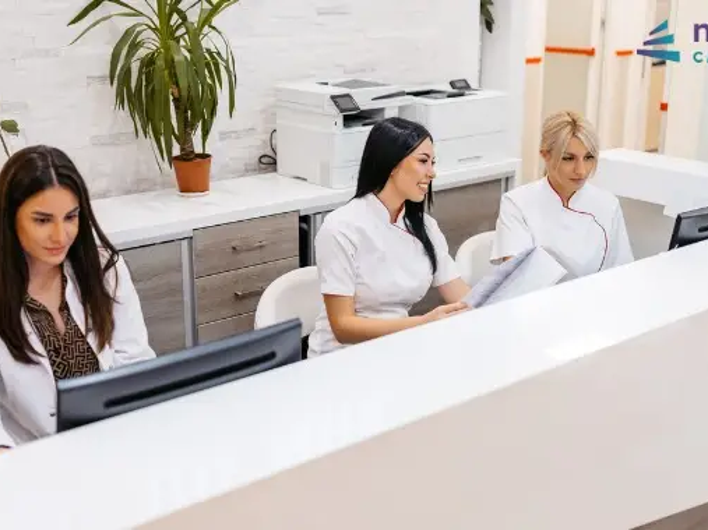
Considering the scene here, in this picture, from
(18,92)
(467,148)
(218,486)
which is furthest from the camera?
(467,148)

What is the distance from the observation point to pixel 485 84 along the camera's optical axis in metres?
5.22

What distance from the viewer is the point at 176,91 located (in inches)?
139

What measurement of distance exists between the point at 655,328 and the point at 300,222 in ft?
7.45

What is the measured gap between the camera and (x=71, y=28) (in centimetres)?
352

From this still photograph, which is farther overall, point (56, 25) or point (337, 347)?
point (56, 25)

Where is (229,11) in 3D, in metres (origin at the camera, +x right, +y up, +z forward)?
(-0.50, 1.02, 3.93)

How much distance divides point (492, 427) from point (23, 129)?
258cm

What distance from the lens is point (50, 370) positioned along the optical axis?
6.98 feet

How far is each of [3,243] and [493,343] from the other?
110 cm

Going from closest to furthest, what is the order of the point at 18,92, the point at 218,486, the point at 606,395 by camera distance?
the point at 218,486 < the point at 606,395 < the point at 18,92

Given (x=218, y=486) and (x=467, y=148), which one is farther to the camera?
(x=467, y=148)

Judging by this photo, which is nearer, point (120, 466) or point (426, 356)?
point (120, 466)

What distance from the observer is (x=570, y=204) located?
297cm

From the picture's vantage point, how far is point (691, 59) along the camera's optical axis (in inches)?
216

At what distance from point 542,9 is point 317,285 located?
452 cm

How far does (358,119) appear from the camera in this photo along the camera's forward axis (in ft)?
13.0

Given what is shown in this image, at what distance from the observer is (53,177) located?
6.93 feet

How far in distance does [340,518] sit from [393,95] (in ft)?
9.45

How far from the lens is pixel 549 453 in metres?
1.52

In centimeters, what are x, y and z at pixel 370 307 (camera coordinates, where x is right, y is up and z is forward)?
(5, -12, 271)

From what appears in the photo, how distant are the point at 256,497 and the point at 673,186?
2.49m

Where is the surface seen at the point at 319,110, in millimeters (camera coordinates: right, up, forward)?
(-137, 606, 3823)
